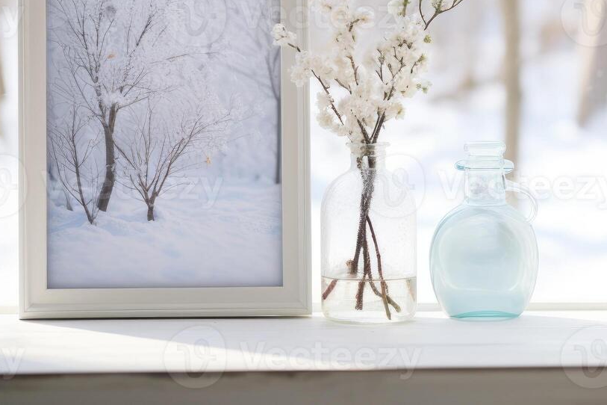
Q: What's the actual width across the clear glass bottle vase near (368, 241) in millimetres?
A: 72 mm
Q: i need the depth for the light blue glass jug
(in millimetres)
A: 1055 mm
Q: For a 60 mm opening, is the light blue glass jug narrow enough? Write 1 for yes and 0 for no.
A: 0
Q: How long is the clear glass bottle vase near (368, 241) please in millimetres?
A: 135 mm
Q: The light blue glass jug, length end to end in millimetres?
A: 133 mm
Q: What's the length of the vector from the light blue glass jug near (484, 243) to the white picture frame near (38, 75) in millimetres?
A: 367 mm
